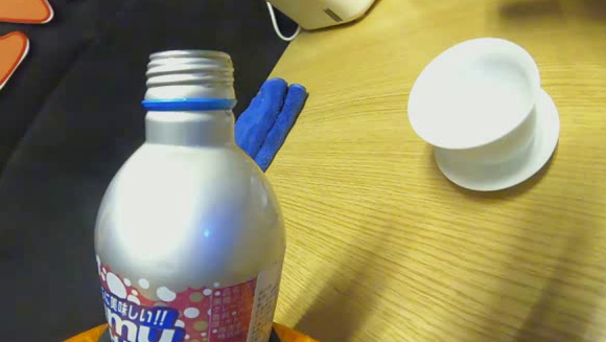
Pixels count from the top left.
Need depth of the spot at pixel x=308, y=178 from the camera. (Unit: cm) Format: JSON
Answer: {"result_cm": 31.8}
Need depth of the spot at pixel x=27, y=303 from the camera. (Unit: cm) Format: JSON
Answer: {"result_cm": 32.6}
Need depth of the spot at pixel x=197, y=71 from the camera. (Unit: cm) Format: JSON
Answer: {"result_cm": 8.2}
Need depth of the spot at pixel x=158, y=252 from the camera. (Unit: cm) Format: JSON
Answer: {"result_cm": 7.4}
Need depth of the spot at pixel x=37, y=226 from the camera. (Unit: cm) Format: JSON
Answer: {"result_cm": 34.0}
